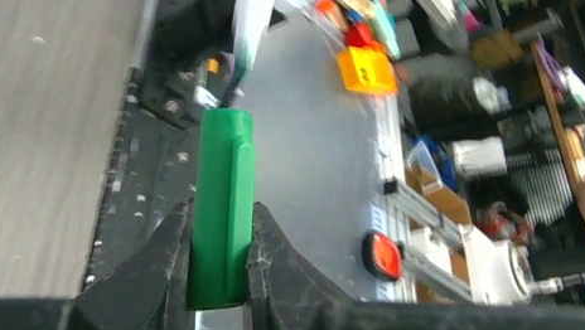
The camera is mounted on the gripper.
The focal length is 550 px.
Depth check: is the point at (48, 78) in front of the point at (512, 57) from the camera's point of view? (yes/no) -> yes
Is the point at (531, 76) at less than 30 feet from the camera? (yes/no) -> yes
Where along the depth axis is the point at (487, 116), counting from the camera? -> 11.6 feet
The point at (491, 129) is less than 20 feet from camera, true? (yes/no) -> yes
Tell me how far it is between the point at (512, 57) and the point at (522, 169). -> 2.4 feet
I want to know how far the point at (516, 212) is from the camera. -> 12.1 feet
